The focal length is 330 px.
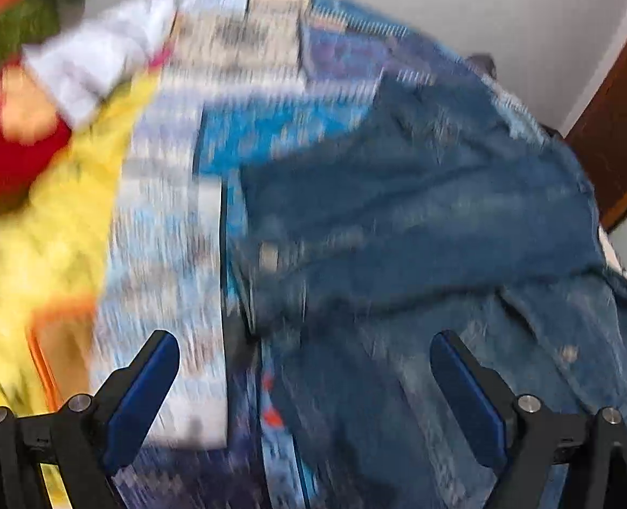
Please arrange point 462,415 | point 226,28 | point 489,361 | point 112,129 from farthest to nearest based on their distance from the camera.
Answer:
point 226,28
point 112,129
point 489,361
point 462,415

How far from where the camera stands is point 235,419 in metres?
0.247

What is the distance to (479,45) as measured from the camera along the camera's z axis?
134.1cm

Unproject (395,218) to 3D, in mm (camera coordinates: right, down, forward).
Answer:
(82, -35, 321)

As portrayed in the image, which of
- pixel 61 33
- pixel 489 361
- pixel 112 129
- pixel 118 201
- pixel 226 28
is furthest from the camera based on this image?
pixel 61 33

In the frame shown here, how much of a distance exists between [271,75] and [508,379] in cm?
49.6

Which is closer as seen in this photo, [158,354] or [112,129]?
[158,354]

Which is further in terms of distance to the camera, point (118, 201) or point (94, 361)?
point (118, 201)

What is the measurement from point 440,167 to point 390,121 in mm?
82

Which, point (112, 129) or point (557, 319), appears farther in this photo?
point (112, 129)

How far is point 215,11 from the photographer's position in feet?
1.672

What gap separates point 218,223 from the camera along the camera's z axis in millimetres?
336

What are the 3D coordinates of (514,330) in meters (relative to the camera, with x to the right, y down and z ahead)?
(0.189, 0.073, 0.264)

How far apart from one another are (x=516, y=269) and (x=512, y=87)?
1.909 meters

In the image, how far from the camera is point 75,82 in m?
0.367

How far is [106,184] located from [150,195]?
0.169 ft

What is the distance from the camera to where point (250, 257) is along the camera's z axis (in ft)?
0.927

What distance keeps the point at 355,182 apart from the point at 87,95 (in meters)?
0.428

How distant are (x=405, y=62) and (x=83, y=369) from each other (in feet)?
2.174

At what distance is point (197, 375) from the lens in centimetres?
25.1

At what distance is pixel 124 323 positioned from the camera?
0.763 ft

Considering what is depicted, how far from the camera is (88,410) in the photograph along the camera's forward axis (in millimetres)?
61

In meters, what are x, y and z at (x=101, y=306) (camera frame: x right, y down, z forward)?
(-0.168, 0.043, 0.223)
